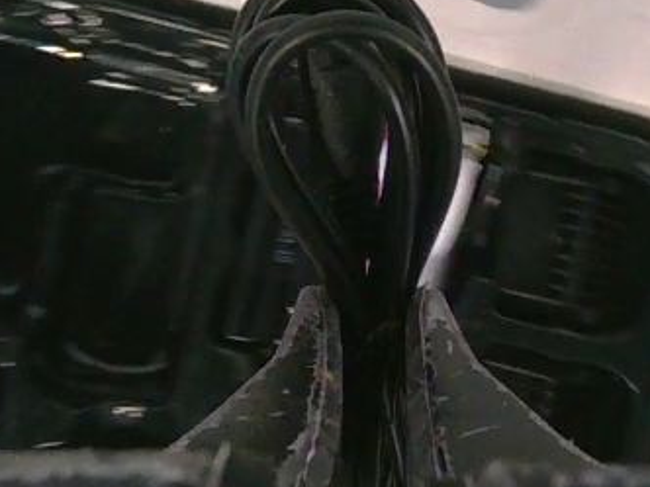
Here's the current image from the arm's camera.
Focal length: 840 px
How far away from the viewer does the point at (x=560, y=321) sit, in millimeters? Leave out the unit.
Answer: 258
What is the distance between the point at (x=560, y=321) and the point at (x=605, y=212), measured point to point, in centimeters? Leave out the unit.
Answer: 3.7
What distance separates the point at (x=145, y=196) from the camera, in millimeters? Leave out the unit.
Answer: 264
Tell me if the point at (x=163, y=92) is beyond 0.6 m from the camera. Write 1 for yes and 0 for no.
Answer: 0
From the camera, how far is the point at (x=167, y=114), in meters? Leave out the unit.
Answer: 0.262
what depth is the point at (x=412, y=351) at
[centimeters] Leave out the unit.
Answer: 10.9
